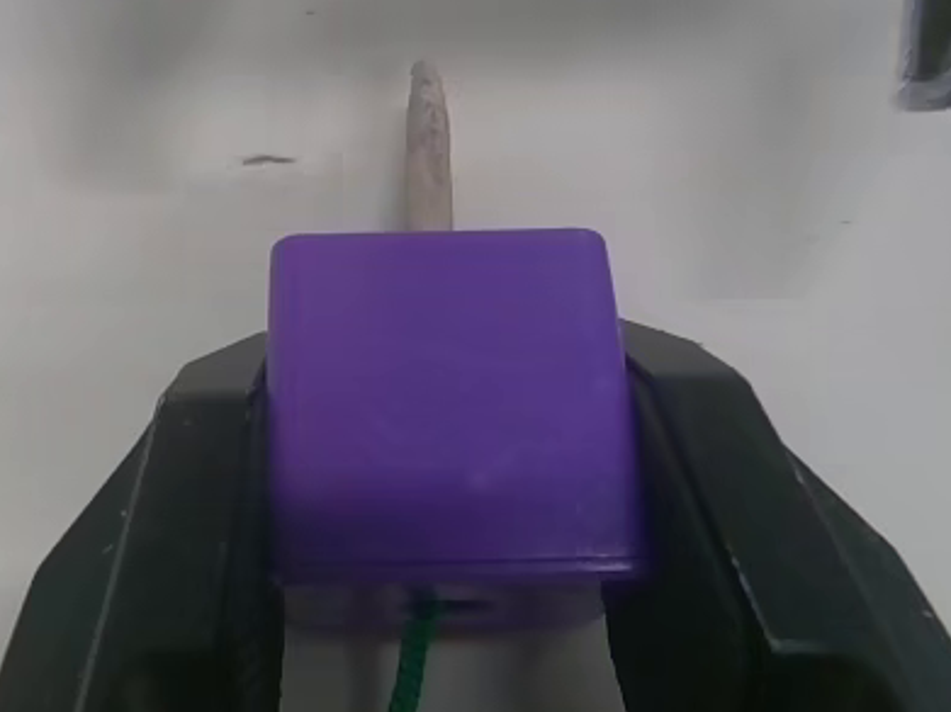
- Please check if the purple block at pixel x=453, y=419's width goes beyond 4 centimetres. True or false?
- False
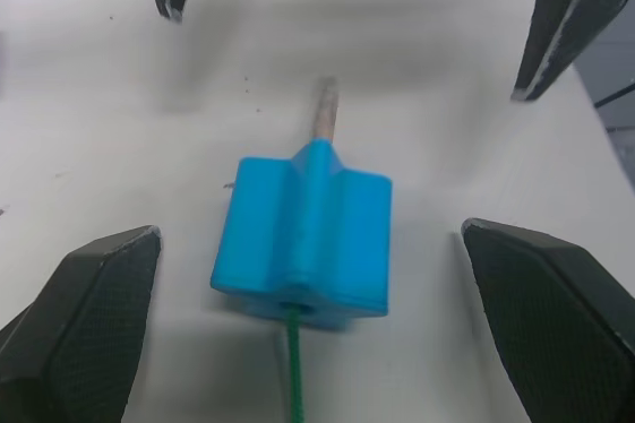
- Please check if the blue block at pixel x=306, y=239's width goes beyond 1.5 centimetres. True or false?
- True
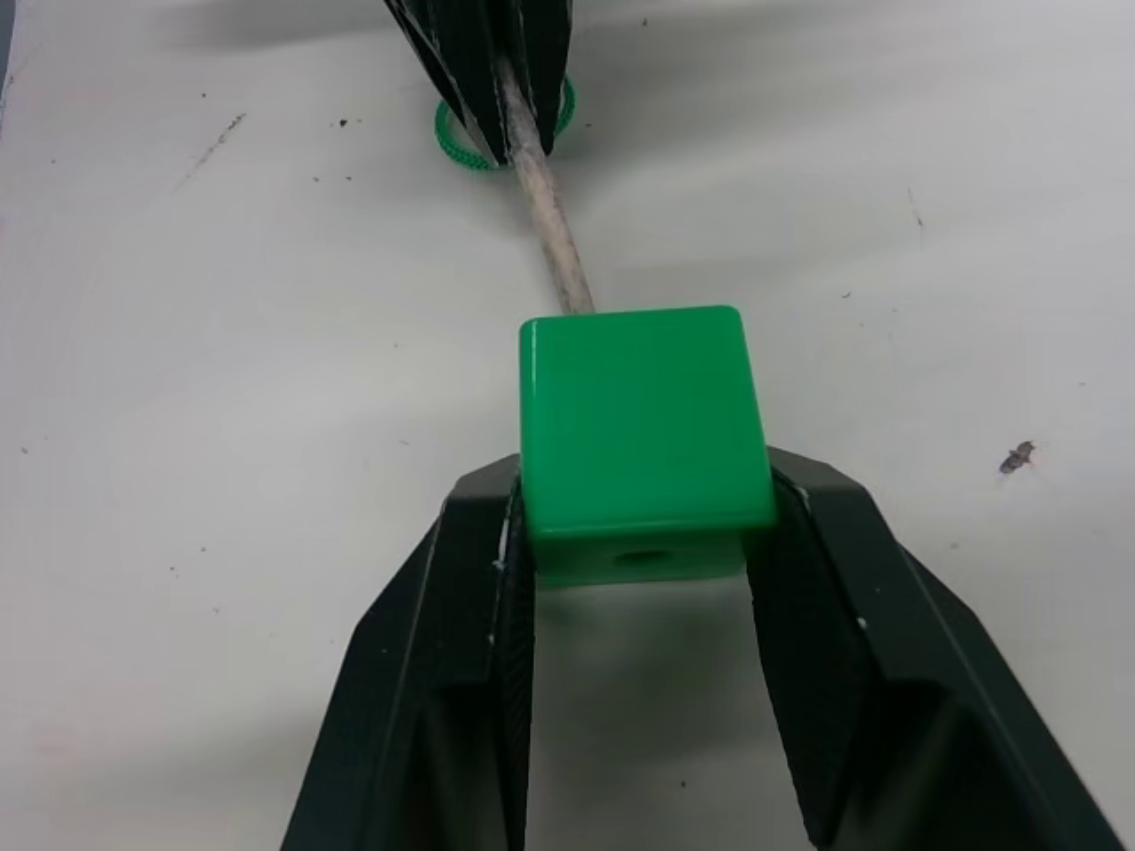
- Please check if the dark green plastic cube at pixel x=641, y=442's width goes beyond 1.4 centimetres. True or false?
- True
